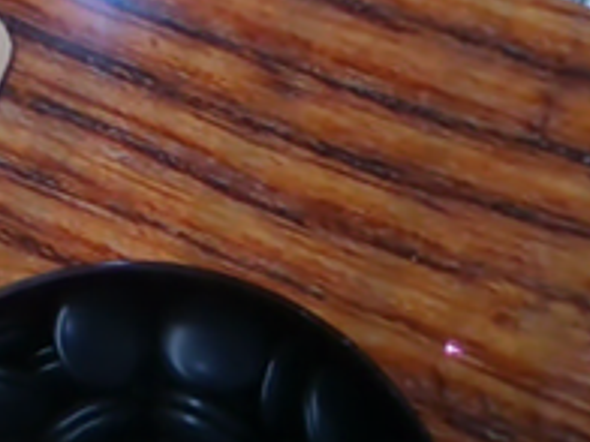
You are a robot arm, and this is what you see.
**How far from the camera would you say the spot at pixel (161, 278) is?
(A) 168 millimeters
(B) 259 millimeters
(C) 399 millimeters**
B

**Report the depth value at the spot at pixel (356, 130).
(A) 225 millimeters
(B) 443 millimeters
(C) 316 millimeters
(D) 621 millimeters**
C

**Compute the depth of the spot at pixel (558, 217) in camera coordinates.
(A) 321 millimeters
(B) 164 millimeters**
A

